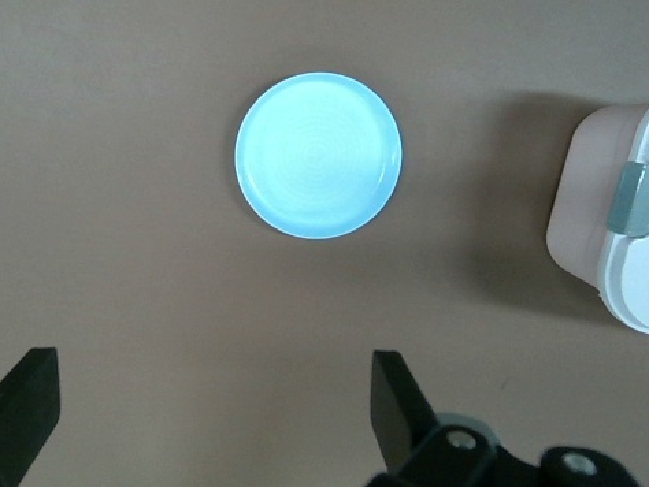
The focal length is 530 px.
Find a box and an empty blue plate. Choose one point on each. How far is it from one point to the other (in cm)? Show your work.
Box: pixel (641, 229), depth ≈ 46.7 cm
Empty blue plate: pixel (321, 156), depth ≈ 60.2 cm
Offset in the image plane ≈ 27.6 cm
Depth offset = 60.2 − 46.7 = 13.5 cm
Straight-line distance = √(offset in the image plane² + depth offset²) = √(27.6² + 13.5²) = 30.7 cm
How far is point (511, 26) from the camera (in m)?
0.595
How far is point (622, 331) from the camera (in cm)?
64.6
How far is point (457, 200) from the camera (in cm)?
61.8
